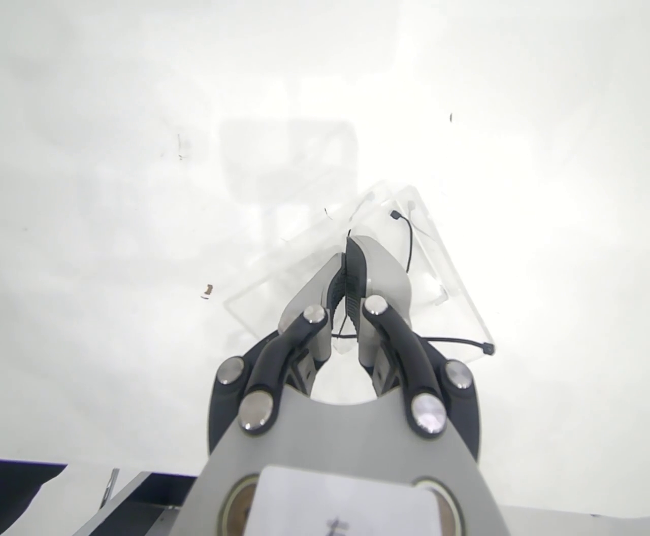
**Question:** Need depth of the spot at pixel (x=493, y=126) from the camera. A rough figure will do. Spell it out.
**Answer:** Four inches

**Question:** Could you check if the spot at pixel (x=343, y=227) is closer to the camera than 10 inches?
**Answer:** Yes

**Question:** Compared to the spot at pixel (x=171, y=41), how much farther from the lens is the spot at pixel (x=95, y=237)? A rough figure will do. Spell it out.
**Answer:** One inch

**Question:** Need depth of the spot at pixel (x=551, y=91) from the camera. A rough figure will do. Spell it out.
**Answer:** Four inches

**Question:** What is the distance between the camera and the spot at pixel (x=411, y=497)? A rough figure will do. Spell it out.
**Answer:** Two inches

